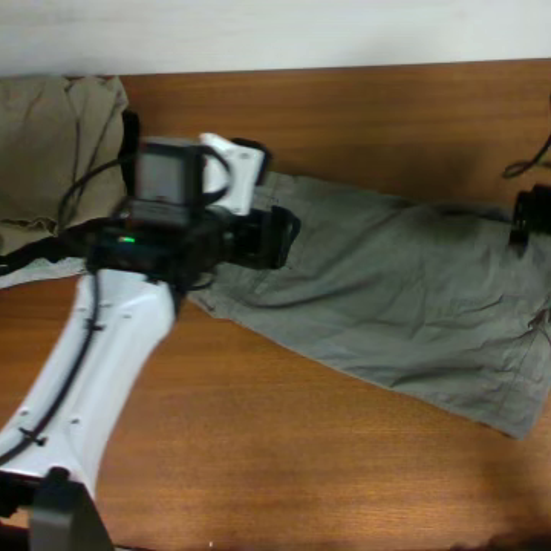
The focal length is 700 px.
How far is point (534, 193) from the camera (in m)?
0.788
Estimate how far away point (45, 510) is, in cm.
40.9
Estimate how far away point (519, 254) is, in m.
0.838
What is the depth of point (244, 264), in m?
0.735
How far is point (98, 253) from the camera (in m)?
0.562
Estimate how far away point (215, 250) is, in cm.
68.1
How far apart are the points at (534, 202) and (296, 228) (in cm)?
27.1
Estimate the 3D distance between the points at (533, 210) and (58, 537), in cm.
57.0
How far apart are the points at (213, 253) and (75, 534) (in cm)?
32.1
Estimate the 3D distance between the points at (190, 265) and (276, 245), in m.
0.153
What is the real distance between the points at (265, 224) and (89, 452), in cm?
31.6
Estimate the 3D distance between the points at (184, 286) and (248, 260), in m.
0.149
